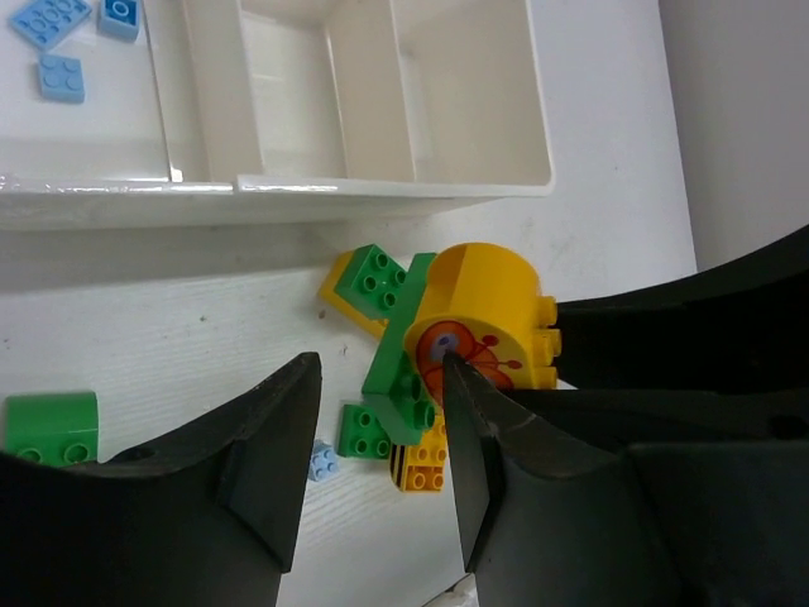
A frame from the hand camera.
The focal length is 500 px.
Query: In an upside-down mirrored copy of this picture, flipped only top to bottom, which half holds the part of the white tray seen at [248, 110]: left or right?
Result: left
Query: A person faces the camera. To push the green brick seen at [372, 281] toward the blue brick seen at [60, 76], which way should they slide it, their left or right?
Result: right
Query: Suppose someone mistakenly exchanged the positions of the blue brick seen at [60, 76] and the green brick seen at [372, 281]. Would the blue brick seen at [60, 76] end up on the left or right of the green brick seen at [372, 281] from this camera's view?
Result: right
